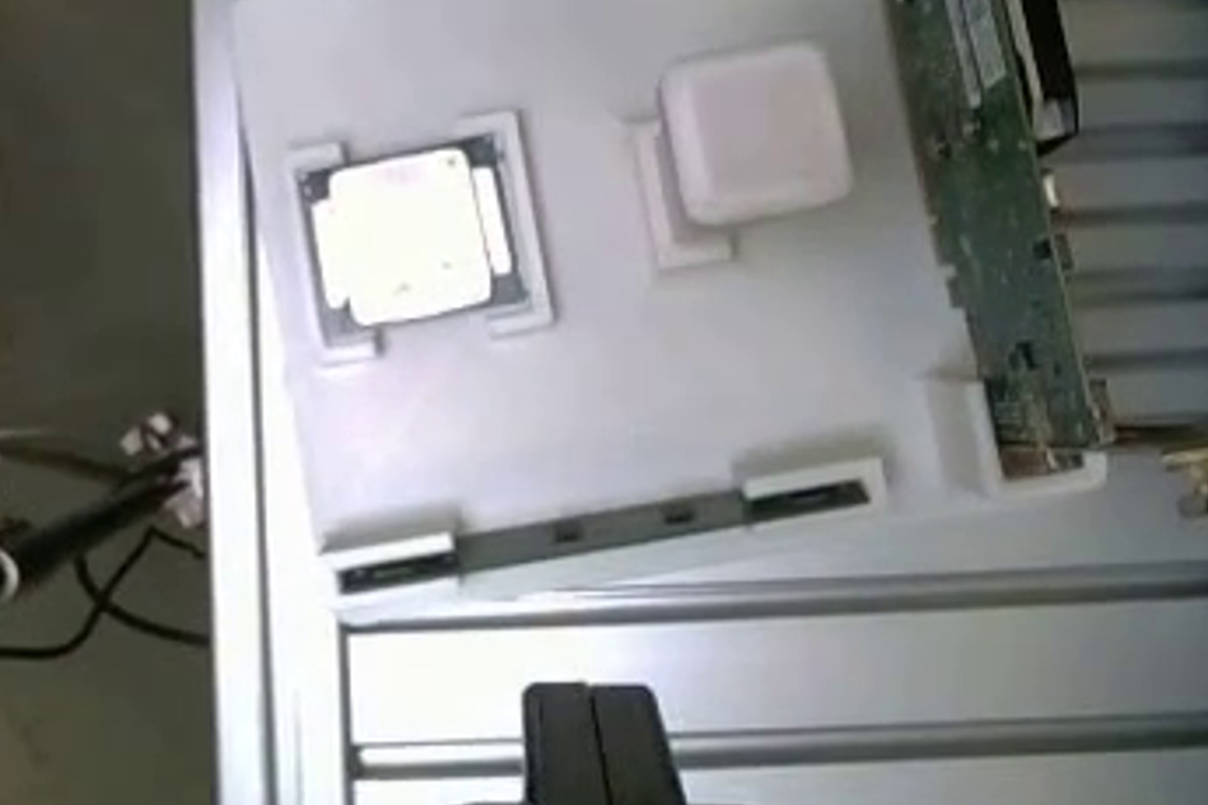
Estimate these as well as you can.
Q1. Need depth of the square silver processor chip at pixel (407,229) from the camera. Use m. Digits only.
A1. 0.363

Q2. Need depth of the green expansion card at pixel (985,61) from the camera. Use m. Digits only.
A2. 0.307

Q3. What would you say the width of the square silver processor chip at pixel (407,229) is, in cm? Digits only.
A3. 5.2

